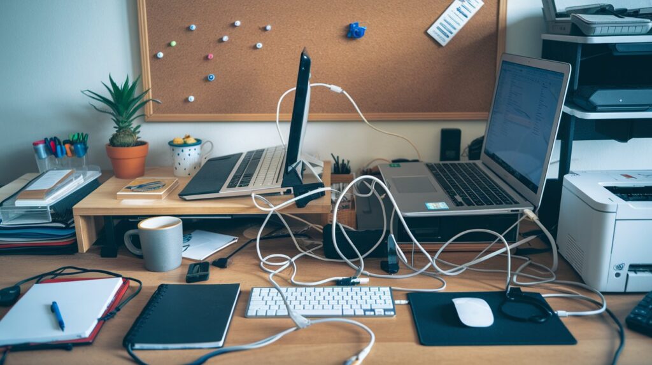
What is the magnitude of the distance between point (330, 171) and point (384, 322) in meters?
0.65

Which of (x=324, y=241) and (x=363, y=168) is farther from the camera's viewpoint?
(x=363, y=168)

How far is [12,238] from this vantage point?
4.27 feet

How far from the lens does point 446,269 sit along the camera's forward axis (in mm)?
1229

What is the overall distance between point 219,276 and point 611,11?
115 centimetres

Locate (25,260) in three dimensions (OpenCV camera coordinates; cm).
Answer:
(-73, 19, 128)

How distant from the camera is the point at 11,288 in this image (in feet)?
3.66

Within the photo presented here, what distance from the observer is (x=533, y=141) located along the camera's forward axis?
126 cm

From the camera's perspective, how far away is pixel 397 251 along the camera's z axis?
1238 millimetres

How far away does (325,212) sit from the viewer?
131 cm

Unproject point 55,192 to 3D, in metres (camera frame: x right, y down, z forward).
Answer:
(-0.68, 0.02, 1.33)

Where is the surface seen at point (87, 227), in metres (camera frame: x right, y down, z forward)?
(-0.60, 0.12, 1.33)

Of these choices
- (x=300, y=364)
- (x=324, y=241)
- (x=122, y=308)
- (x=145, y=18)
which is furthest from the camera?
(x=145, y=18)

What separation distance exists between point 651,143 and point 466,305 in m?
1.02

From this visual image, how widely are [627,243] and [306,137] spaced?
93 cm

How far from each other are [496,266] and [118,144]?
3.51 feet

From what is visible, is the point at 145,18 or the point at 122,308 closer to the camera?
the point at 122,308

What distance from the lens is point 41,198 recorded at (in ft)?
4.22

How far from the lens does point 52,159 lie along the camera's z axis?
157cm

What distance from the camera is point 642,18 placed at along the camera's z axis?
124 centimetres

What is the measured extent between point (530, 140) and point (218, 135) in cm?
92

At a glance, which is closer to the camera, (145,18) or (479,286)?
(479,286)

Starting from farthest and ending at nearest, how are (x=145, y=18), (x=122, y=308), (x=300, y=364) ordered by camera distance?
(x=145, y=18) → (x=122, y=308) → (x=300, y=364)
